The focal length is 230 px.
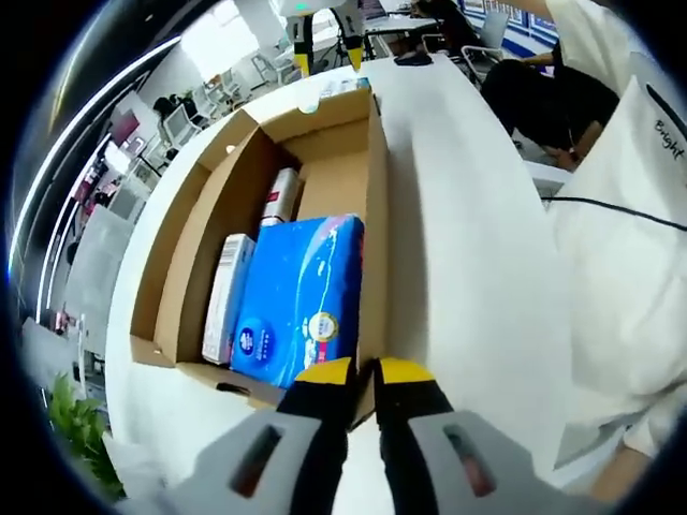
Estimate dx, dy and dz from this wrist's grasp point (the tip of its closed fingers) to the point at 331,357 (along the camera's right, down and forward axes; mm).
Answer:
(-12, 9, 3)

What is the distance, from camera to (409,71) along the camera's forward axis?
15.11 inches

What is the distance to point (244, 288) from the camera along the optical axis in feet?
0.576

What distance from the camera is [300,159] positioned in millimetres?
291

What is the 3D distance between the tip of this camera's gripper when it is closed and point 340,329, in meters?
0.016

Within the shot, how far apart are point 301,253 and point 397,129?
24.4cm

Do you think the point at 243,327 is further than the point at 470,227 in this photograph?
No

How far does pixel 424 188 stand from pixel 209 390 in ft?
1.141

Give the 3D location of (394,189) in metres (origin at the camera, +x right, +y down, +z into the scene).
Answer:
(0.043, -0.078, 0.241)

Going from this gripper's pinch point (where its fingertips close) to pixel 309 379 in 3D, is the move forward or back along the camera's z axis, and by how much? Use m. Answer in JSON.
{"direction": "back", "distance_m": 0.043}

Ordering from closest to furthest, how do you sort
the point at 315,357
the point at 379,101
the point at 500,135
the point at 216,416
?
the point at 315,357, the point at 216,416, the point at 500,135, the point at 379,101

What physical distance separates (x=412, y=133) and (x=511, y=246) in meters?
0.201

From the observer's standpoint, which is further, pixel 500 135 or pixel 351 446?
pixel 500 135

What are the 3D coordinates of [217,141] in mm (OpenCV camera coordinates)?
(-208, -177, 260)

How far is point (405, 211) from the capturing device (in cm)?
22.5

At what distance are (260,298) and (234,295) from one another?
2.9 cm

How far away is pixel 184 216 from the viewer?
10.70 inches

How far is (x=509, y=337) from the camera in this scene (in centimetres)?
14.8

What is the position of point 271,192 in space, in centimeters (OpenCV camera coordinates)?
(-10.2, -8.0, 25.1)

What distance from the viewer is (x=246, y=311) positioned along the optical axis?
15.8 cm

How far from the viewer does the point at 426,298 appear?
0.184 meters

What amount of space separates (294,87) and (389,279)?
0.655 m

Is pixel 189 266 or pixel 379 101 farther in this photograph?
pixel 379 101

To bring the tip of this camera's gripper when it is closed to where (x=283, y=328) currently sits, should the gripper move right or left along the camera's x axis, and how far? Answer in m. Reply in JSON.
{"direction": "left", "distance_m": 0.045}

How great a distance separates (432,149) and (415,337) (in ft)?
0.731

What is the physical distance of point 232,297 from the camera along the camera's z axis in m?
0.164

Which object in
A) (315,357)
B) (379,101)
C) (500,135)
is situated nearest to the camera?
(315,357)
